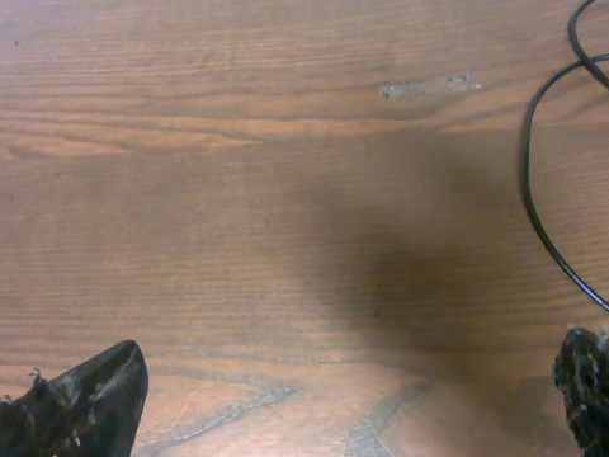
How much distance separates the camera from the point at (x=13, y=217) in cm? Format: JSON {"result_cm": 33.0}
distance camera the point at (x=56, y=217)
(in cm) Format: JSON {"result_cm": 32.6}
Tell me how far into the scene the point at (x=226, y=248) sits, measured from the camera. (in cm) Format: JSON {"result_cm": 29.8}
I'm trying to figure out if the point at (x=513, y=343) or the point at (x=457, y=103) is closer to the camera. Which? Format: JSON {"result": "point at (x=513, y=343)"}
